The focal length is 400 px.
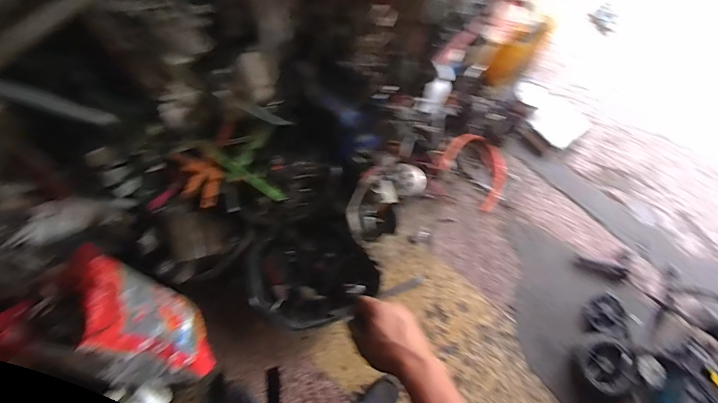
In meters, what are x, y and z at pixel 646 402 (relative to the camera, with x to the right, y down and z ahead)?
(0.867, 0.608, 1.220)

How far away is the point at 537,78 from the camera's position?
165.2 centimetres

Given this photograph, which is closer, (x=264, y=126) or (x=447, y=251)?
(x=264, y=126)

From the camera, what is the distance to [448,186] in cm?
149.1

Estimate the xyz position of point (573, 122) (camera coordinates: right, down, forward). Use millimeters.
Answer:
(822, -304, 1545)

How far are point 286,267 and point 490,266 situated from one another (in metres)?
0.718

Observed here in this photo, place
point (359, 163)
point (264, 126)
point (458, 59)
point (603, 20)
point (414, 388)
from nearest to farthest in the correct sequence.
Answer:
point (414, 388) → point (264, 126) → point (359, 163) → point (458, 59) → point (603, 20)

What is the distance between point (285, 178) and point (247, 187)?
0.115 meters

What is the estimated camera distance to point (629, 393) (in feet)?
4.068

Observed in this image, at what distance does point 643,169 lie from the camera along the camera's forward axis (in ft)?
5.115

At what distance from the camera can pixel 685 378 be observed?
45.99 inches

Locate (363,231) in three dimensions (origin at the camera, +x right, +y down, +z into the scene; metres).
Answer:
(0.013, 0.089, 1.218)

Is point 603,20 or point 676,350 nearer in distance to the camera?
point 676,350

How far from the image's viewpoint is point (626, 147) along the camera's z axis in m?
1.571

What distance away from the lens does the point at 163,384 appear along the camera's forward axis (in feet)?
3.778

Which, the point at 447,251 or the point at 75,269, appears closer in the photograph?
the point at 75,269

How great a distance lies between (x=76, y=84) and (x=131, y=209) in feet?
1.563

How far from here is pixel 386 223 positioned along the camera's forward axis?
1307 millimetres

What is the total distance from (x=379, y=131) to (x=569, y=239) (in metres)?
0.815

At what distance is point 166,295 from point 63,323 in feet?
0.856

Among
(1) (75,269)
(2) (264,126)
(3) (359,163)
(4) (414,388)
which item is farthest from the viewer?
(3) (359,163)

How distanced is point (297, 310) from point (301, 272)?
121mm

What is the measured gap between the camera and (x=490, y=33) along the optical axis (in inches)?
56.26
